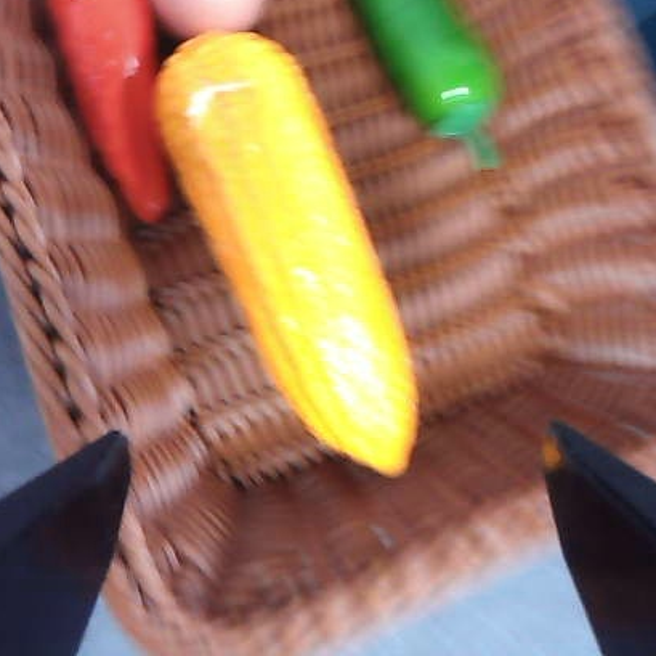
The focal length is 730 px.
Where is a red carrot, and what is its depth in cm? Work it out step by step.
Pixel: (101, 32)
Edges: (66, 59), (154, 35)
Size in pixels = √((154 − 66)² + (59 − 35)²) = 91 px
Physical size ≈ 2.8 cm
Distance from the camera = focal length × physical size / size in pixels = 730 × 2.8 / 91 = 22.5 cm
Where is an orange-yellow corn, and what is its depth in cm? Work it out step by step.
Pixel: (286, 247)
Edges: (206, 35), (381, 472)
Size in pixels = √((381 − 206)² + (472 − 35)²) = 471 px
Physical size ≈ 14.0 cm
Distance from the camera = focal length × physical size / size in pixels = 730 × 14.0 / 471 = 21.7 cm
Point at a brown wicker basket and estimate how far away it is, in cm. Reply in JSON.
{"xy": [599, 287], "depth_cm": 25.0}
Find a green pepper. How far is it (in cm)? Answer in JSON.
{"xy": [414, 21], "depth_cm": 24.8}
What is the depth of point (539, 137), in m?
0.255
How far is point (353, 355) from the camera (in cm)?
20.7
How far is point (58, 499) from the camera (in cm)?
9.7
